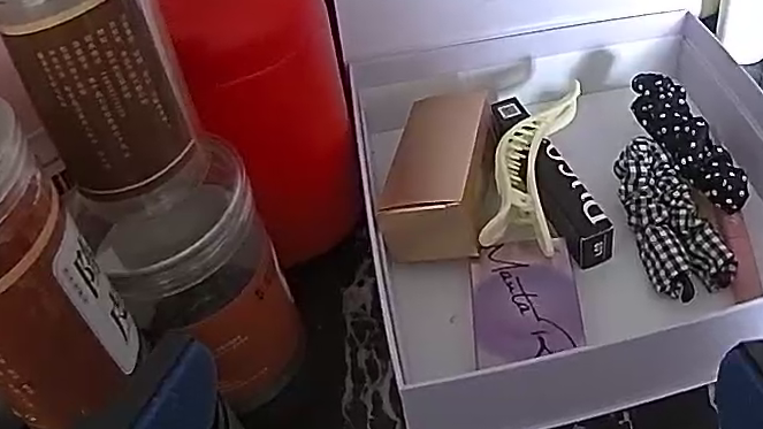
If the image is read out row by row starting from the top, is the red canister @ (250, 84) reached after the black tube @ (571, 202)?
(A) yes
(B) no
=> (B) no
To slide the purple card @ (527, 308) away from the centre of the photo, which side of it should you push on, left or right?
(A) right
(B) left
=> (B) left
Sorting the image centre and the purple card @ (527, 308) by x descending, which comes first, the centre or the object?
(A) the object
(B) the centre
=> (A) the object
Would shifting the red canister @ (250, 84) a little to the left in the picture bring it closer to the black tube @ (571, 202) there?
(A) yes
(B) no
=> (B) no
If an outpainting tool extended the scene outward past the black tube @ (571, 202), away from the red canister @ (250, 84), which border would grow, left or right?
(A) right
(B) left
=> (A) right
